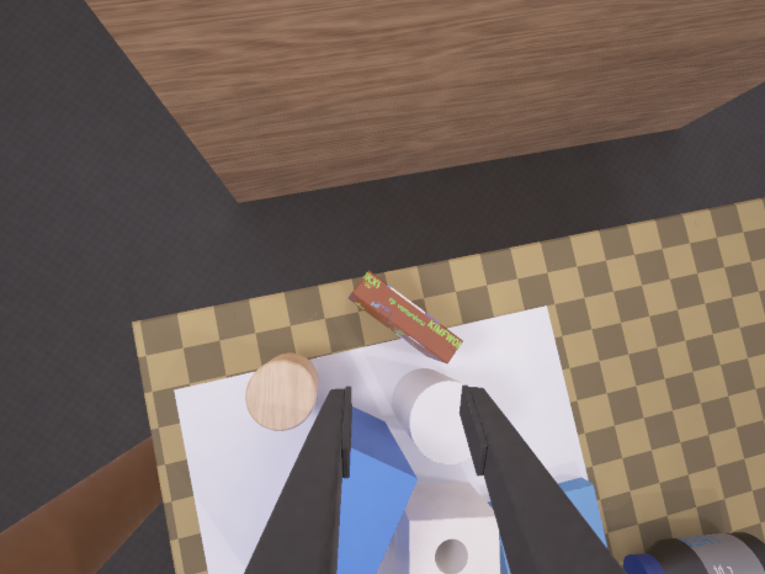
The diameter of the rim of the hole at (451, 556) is 2 centimeters.
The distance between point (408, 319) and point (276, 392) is 9 centimeters.
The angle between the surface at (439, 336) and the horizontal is 0°.
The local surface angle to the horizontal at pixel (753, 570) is 26°.
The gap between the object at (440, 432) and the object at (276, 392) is 6 centimeters.
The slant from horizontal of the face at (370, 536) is 0°.
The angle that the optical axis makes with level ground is 81°.
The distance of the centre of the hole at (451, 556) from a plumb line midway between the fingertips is 14 centimeters.
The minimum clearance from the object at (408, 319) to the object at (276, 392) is 5 centimeters.
